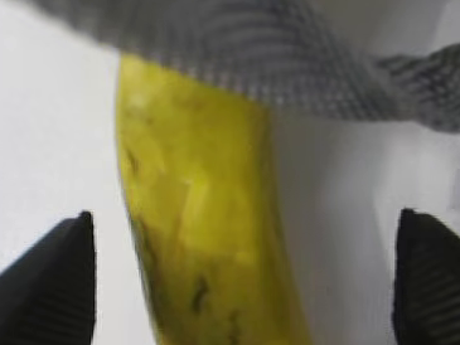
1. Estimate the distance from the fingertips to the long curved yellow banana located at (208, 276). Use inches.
0.3 inches
